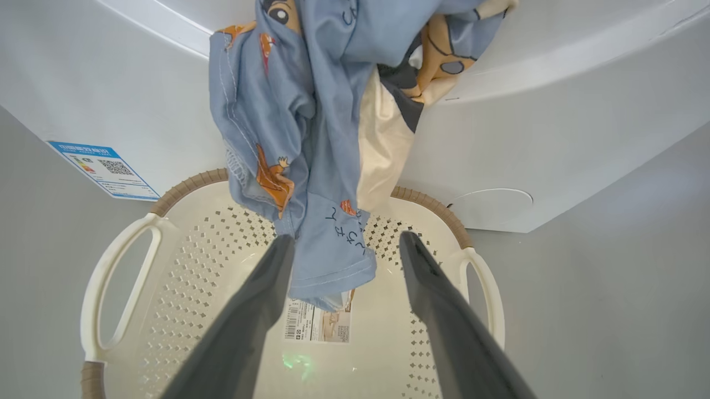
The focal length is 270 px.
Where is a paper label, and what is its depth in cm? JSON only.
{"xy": [319, 324], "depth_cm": 32.7}
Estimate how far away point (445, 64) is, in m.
0.133
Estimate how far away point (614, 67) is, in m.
0.163
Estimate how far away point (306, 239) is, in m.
0.200
